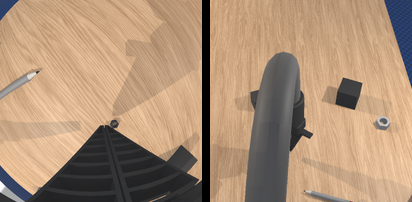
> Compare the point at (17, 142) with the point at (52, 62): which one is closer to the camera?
the point at (52, 62)
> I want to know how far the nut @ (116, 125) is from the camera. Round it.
5 inches
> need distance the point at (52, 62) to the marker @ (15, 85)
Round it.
3 inches
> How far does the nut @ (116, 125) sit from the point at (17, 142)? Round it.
7 inches
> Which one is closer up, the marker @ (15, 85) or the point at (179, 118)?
the marker @ (15, 85)
